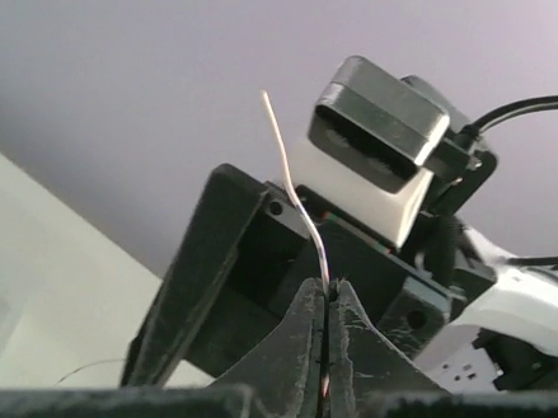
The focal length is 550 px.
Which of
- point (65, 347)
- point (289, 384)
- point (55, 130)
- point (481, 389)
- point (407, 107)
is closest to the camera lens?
point (289, 384)

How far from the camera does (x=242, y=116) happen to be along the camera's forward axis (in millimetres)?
759

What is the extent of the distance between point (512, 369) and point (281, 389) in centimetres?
48.3

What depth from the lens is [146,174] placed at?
811 millimetres

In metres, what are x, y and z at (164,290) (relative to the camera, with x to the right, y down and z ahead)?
(-0.042, 0.030, 0.206)

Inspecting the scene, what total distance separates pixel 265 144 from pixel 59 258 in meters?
0.302

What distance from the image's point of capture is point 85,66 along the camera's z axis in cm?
75.5

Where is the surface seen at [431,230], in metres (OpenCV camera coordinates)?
(0.087, 0.012, 0.304)

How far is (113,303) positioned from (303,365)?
66.1 cm

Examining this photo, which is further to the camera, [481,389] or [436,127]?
[481,389]

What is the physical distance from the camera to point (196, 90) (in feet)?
2.466

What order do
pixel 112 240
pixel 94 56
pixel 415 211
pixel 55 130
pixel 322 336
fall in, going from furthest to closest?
pixel 112 240
pixel 55 130
pixel 94 56
pixel 415 211
pixel 322 336

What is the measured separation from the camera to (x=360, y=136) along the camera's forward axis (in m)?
0.181

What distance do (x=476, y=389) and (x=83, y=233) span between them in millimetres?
534

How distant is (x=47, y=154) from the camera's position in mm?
814

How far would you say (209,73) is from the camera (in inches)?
29.12

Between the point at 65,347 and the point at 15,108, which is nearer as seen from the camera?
the point at 65,347

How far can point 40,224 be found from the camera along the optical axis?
71.0 centimetres

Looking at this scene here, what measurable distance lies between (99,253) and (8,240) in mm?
119

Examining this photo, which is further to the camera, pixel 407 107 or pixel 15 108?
pixel 15 108

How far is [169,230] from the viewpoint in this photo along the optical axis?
0.846 meters

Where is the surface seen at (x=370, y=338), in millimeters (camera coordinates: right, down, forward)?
(17, 24, 98)

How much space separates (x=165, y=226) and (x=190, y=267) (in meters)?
0.652
